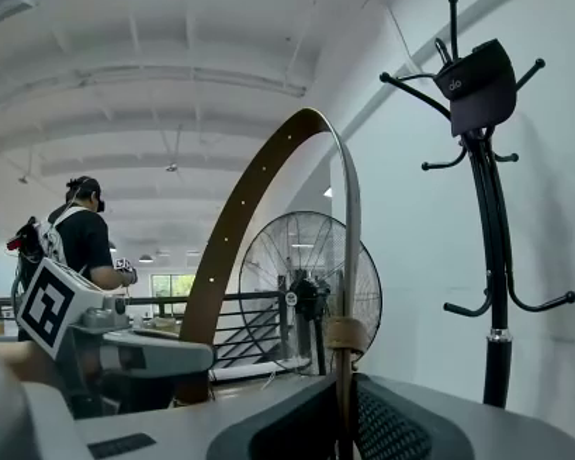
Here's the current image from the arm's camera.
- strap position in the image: [346, 332]
